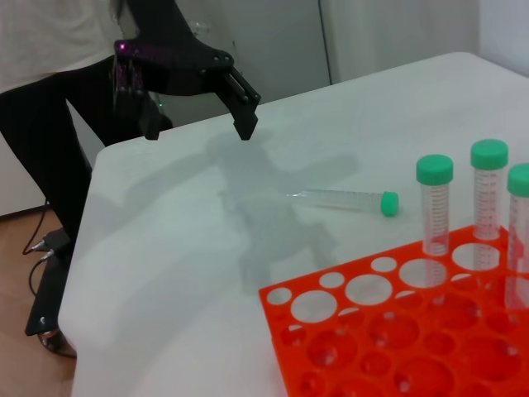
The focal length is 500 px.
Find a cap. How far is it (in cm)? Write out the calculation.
Location: (434, 167)
Opposite edges: (417, 170), (452, 170)
Span in pixels = 452 − 417 = 35 px
Actual span ≈ 2.1 cm
Depth = focal length × actual span ÷ span in pixels = 500 × 2.1 ÷ 35 = 30.0 cm
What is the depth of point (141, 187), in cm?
63.9
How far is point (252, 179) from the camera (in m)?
0.606
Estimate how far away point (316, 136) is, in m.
0.671
